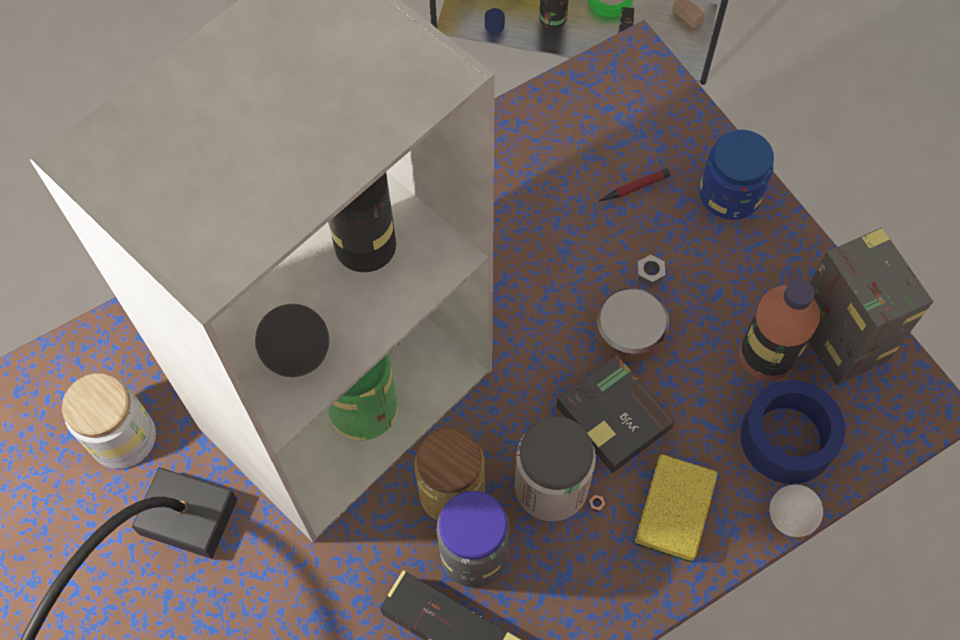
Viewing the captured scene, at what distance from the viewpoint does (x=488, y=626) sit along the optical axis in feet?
4.195

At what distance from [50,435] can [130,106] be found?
2.064 ft

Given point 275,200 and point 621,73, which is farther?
point 621,73

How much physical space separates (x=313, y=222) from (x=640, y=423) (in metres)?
0.628

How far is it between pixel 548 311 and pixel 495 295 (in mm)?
67

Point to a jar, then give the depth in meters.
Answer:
(554,468), 1.259 meters

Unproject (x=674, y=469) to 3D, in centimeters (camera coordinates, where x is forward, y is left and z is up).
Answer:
(136.4, -21.7, -16.7)

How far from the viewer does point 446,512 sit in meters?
1.237

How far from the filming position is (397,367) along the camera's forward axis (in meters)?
1.438

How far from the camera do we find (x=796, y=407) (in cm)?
141.2

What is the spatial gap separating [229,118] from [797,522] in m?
0.762

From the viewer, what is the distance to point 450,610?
1.286 meters

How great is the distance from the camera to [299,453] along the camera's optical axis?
1.394 metres

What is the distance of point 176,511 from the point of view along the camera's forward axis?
132.8cm

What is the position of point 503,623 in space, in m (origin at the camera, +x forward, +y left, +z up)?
(1.318, -0.025, -0.328)

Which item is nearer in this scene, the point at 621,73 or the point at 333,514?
the point at 333,514

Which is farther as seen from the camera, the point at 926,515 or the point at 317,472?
the point at 926,515

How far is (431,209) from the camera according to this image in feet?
3.930
